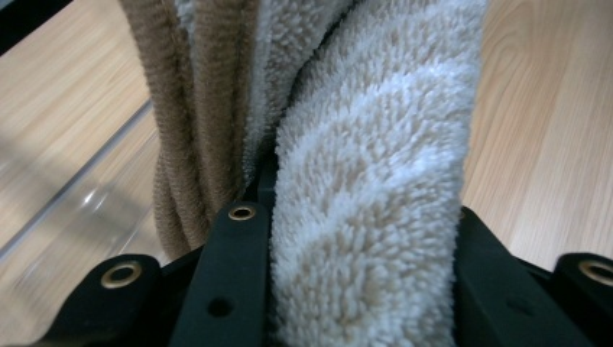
Between the spot at (447, 174) and the spot at (304, 78), the more distant from the lens is the spot at (304, 78).
The camera's distance to the spot at (54, 269) is greater than its distance to the spot at (263, 216) by 5 inches.
The straight-line distance between the spot at (54, 269) and the spot at (304, 78) is 8 inches.
From the viewpoint of this photo, the spot at (317, 140) is 3 inches away.
The vector from the spot at (566, 292) to the spot at (263, 216) has a length of 3 inches.
